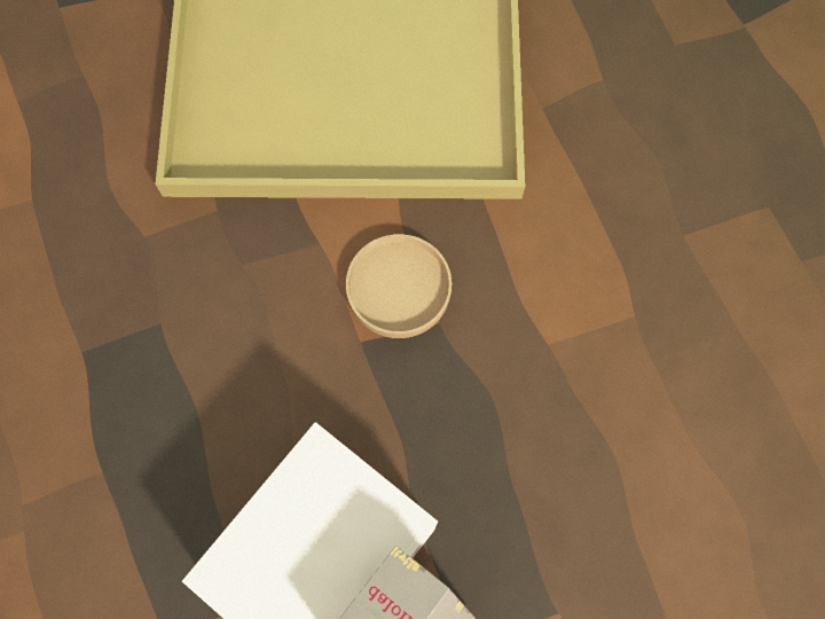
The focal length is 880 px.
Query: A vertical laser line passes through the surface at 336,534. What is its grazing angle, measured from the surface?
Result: approximately 90°
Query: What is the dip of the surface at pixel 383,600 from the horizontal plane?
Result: approximately 14°
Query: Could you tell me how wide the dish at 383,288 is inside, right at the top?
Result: approximately 5 centimetres
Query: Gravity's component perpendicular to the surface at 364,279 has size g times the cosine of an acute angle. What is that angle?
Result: approximately 0°
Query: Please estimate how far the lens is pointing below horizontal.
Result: approximately 72°
